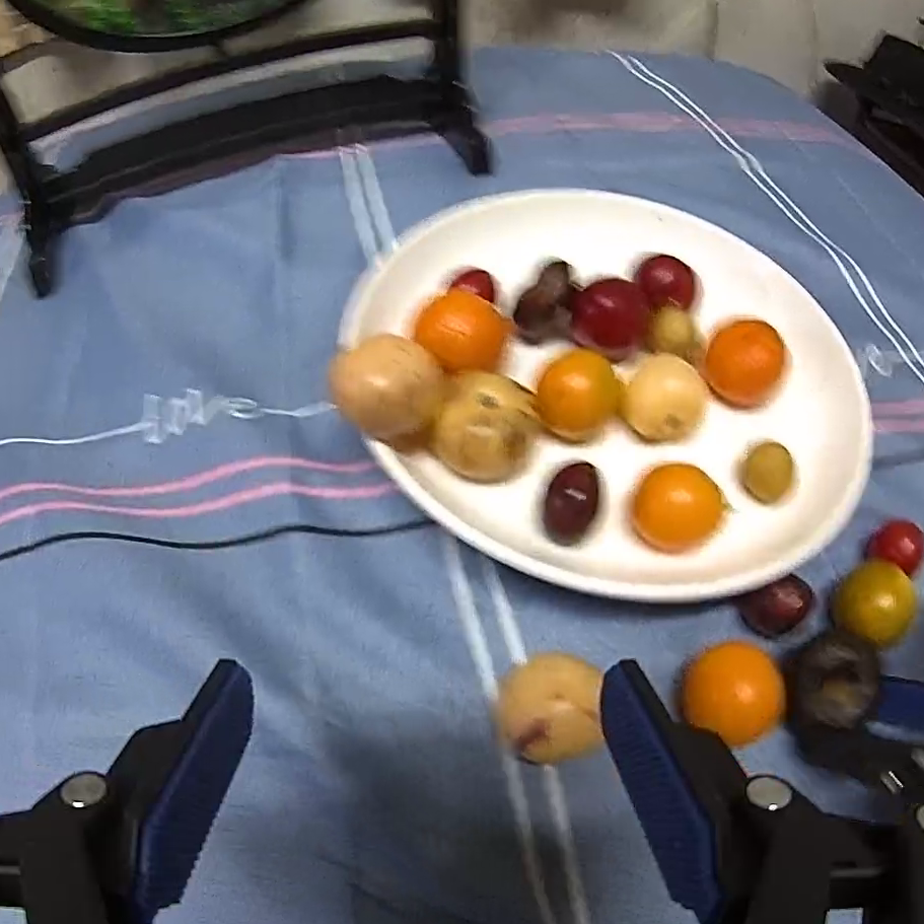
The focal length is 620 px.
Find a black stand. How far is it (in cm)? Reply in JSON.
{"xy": [375, 107], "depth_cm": 41.4}
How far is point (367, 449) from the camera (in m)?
0.283
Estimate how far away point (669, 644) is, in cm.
22.7
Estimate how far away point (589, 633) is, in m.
0.232
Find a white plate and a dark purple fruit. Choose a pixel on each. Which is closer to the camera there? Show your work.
White plate: pixel (595, 230), depth ≈ 33.4 cm
Dark purple fruit: pixel (573, 491), depth ≈ 22.8 cm
Comparison: 22.8 < 33.4
Closer to the camera: dark purple fruit
